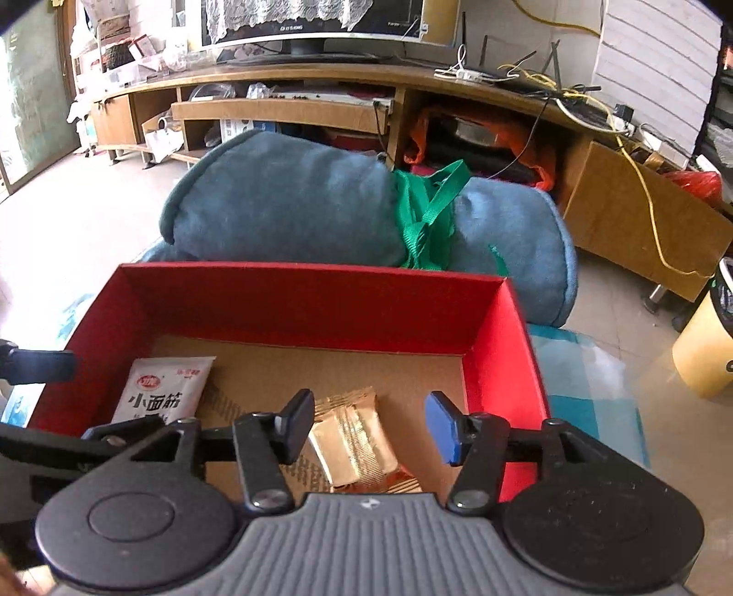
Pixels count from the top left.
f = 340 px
(1) distance from camera to the point at (492, 118)?
Solution: 609 millimetres.
(2) What's farther from the viewpoint: the point at (407, 285) or the point at (160, 115)?
Solution: The point at (160, 115).
(3) For the point at (413, 136) and the point at (305, 369), how much farther from the camera is the first?
Solution: 422 millimetres.
(4) What's the distance to the point at (490, 473) from the camera position?
Solution: 65 millimetres.
(5) Measure the point at (305, 369) to the point at (492, 118), straight line.
Solution: 676 millimetres.
(6) If you measured straight from the point at (490, 473) to the point at (564, 427) with a ruler, what would you get?
Solution: 33 millimetres.
(7) Depth reading at the point at (564, 427)?
Solution: 81 millimetres.
